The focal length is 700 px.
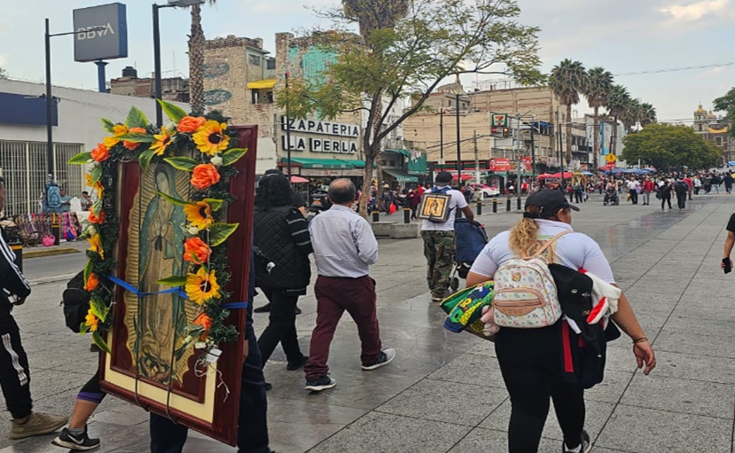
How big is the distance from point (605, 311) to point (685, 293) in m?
6.67

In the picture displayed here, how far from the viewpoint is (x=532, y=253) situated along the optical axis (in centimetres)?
313

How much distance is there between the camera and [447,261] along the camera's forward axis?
838cm

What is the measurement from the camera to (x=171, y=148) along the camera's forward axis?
3.28m

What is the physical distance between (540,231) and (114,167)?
2.20 m

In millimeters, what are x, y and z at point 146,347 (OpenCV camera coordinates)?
(-1094, 597, 3576)

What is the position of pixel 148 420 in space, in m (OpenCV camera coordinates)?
(-1.46, 1.29, 4.82)

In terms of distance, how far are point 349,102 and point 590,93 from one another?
4675 cm

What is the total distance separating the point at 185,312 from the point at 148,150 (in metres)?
0.78

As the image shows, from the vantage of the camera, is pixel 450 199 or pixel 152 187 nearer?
pixel 152 187

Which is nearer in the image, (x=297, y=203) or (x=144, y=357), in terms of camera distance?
(x=144, y=357)

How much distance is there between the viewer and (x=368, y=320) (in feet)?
18.0

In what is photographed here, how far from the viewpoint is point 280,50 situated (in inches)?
1745

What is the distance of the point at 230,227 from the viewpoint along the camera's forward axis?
3081mm

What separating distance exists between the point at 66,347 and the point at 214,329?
14.3 feet

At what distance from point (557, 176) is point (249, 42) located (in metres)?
21.6

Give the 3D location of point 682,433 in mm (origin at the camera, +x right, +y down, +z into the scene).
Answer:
(1887, 1237, 4128)

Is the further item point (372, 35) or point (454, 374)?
point (372, 35)

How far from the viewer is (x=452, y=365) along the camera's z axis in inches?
228

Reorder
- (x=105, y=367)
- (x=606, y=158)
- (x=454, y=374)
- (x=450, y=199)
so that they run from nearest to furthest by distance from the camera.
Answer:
(x=105, y=367) → (x=454, y=374) → (x=450, y=199) → (x=606, y=158)

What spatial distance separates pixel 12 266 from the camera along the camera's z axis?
164 inches

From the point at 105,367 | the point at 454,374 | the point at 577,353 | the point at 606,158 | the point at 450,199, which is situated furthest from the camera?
the point at 606,158

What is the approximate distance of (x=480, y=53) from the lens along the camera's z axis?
20.0 m
